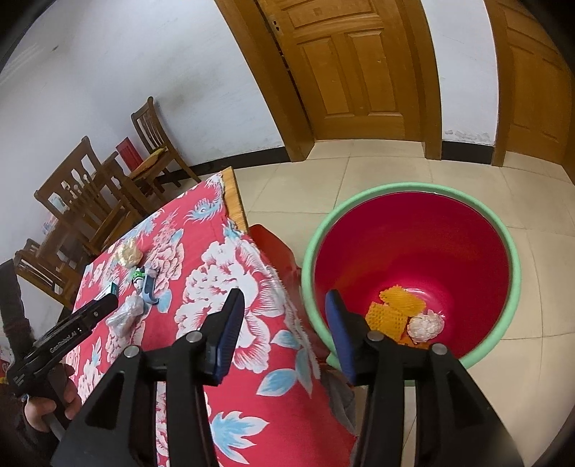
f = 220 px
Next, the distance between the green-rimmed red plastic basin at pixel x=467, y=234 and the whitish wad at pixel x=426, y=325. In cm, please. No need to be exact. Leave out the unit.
18
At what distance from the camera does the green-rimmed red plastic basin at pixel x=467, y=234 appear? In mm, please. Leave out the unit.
221
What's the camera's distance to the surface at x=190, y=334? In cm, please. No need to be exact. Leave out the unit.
7
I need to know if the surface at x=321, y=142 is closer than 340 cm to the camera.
yep
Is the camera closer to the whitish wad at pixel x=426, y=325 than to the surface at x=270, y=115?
yep
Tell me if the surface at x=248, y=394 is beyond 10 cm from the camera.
yep
